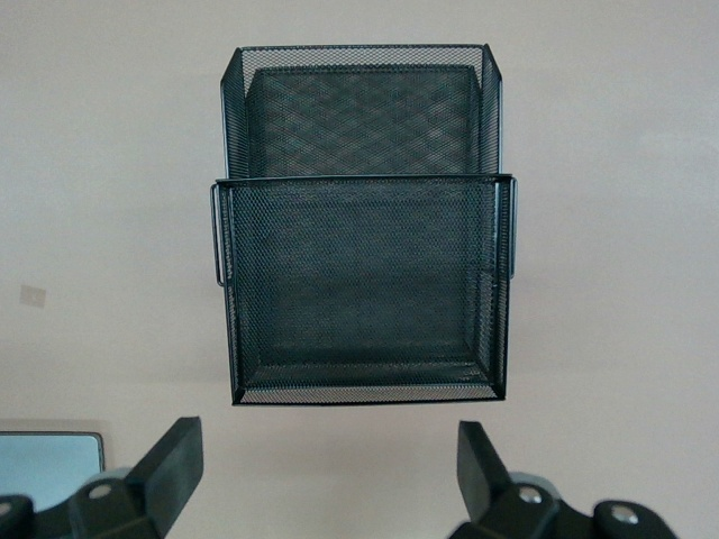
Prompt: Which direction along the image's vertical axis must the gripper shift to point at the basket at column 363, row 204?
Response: Up

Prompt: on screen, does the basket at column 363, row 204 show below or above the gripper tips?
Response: Above

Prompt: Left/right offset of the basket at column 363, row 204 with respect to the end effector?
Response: 15 millimetres right

